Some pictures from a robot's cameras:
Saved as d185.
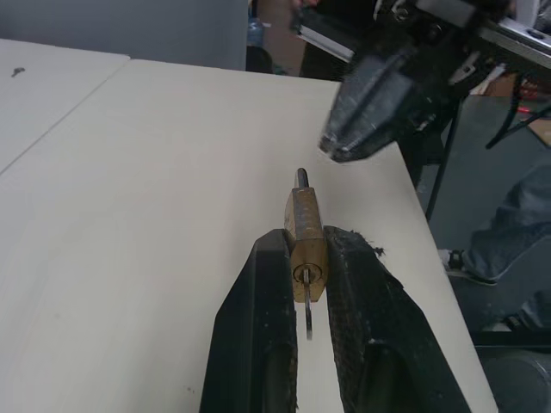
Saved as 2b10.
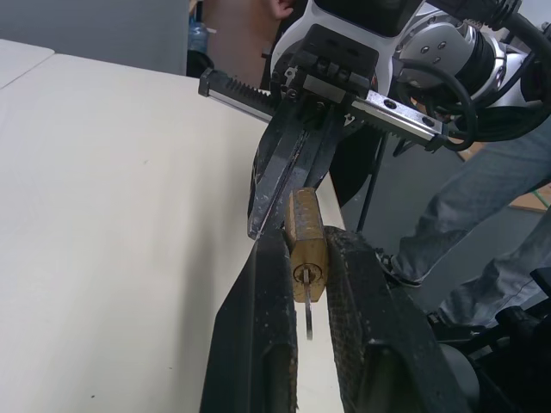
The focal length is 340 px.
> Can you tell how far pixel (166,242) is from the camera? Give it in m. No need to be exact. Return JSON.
{"result_m": 0.26}
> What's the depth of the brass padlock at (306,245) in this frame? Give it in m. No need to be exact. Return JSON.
{"result_m": 0.09}
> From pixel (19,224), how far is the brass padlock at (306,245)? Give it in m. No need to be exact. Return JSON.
{"result_m": 0.25}
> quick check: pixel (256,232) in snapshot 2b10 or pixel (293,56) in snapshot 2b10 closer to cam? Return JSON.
{"result": "pixel (256,232) in snapshot 2b10"}
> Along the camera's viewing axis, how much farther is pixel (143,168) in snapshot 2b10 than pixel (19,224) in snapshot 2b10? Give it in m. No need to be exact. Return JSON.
{"result_m": 0.08}
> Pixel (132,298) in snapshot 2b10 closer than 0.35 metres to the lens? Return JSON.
{"result": true}
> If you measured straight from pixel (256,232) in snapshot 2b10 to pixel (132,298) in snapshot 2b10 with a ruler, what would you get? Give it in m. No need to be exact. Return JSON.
{"result_m": 0.14}
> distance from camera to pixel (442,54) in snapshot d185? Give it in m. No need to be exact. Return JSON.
{"result_m": 0.12}
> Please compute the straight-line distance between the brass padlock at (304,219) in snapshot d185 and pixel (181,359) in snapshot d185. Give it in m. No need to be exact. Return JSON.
{"result_m": 0.14}
